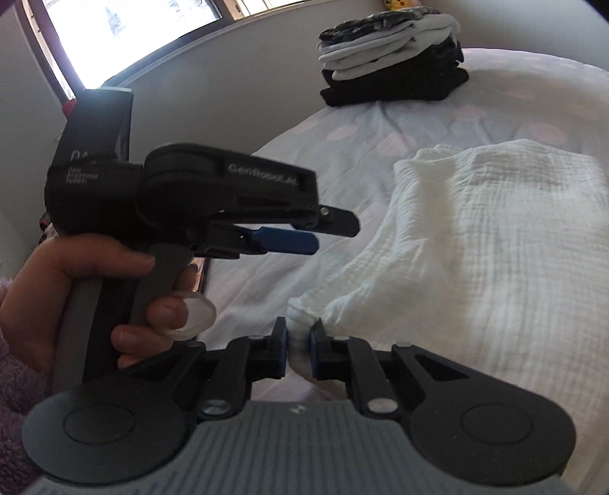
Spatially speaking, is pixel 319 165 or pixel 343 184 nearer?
pixel 343 184

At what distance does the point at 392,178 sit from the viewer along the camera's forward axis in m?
0.360

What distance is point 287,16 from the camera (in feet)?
3.860

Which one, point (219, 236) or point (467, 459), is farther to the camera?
point (219, 236)

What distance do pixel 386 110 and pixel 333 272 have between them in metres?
0.433

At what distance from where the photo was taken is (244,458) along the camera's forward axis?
0.136 feet

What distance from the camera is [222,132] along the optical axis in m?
1.309

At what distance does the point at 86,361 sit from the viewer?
10.9 cm

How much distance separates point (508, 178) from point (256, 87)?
139.5cm

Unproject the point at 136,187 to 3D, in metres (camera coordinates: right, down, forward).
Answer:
(-0.075, -0.031, 0.112)

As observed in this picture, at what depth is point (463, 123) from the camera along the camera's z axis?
1.279 ft

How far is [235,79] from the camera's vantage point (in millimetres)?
1217

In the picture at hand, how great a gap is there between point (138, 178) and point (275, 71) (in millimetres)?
1532

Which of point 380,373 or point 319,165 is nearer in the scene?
point 380,373

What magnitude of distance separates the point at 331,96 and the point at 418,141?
372 millimetres

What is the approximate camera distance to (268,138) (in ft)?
4.776

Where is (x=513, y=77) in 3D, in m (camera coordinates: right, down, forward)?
(0.535, -0.450, 0.456)
